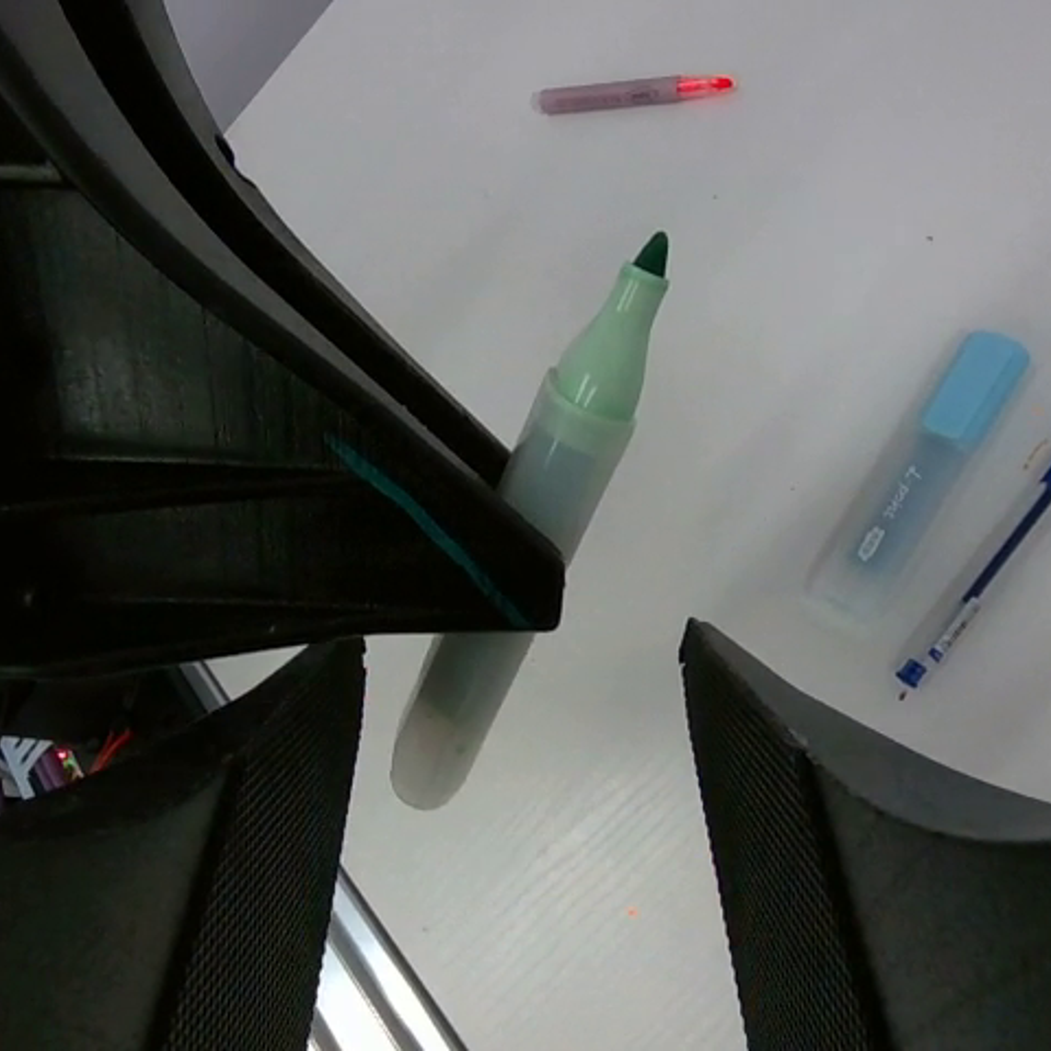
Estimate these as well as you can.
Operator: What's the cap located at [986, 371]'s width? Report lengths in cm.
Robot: 2.3 cm
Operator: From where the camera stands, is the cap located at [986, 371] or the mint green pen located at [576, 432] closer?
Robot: the mint green pen
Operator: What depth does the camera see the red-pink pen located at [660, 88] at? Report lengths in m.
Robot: 0.414 m
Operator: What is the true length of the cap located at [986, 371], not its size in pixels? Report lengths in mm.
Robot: 43 mm
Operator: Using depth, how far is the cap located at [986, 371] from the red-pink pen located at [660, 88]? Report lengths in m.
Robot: 0.218 m
